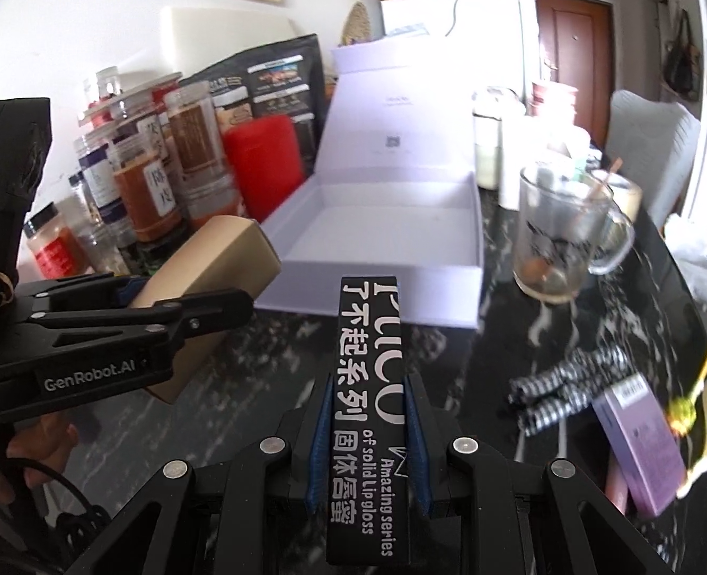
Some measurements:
the spot at pixel column 391, row 511 depth (centimeters): 7.9
the spot at pixel column 469, row 407 vs the spot at pixel column 298, row 452 depth delta (centimeters): 12.7
closest to lens, the spot at pixel column 144, row 331 or the spot at pixel column 365, row 266: spot at pixel column 144, row 331
camera depth of the spot at pixel column 595, row 69 (centimeters): 218.9
the spot at pixel column 511, row 114 distance to camera (centimeters): 37.5
